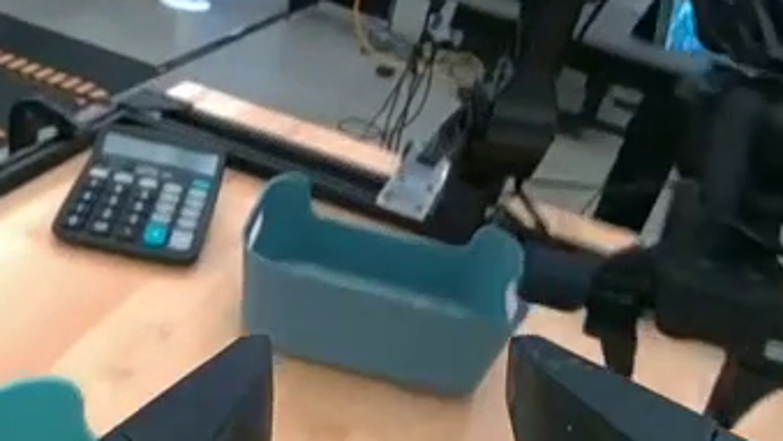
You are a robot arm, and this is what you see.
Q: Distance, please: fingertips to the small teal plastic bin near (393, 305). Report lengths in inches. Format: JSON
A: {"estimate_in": 14.9}
